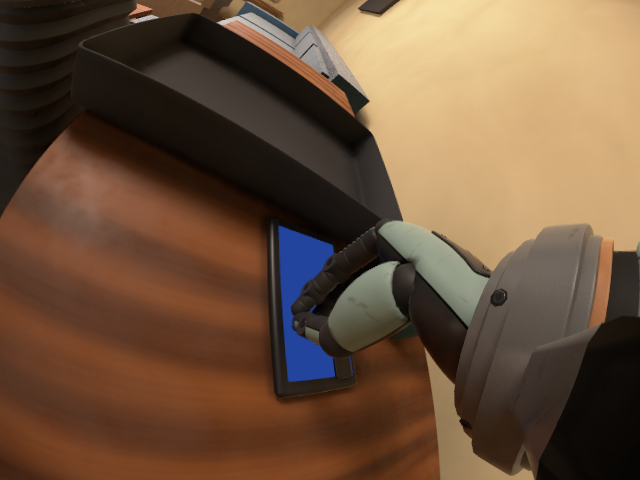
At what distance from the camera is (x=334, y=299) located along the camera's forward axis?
15.0cm

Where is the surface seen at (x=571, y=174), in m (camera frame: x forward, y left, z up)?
(0.305, -0.546, 0.142)

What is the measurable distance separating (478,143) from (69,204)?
76.1cm

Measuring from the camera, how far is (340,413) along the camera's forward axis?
0.142 m

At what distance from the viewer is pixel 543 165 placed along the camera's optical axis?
0.366 m

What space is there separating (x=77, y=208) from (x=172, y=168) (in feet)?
0.245

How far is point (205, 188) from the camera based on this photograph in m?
0.159

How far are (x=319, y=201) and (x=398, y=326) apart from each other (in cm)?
13.5

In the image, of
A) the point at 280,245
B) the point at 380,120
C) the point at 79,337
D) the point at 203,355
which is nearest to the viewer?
the point at 79,337

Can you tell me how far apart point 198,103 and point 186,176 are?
54 millimetres

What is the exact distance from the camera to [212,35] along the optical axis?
22.2cm

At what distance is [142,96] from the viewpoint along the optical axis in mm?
108

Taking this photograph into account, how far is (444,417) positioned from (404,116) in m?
0.939

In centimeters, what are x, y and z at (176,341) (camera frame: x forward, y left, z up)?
(10.1, 7.3, -5.2)

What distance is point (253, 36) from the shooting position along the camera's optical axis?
1.384 ft

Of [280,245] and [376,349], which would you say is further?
[376,349]

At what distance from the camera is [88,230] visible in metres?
0.088

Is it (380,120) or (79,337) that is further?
(380,120)

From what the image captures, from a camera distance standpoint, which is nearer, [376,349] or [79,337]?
[79,337]

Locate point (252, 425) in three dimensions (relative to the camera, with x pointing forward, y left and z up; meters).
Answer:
(0.102, 0.037, -0.102)

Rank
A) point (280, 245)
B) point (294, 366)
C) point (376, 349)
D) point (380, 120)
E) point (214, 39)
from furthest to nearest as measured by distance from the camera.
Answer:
point (380, 120) > point (214, 39) > point (376, 349) > point (280, 245) > point (294, 366)

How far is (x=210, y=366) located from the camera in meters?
0.107

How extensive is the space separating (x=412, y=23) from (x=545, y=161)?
1224 millimetres
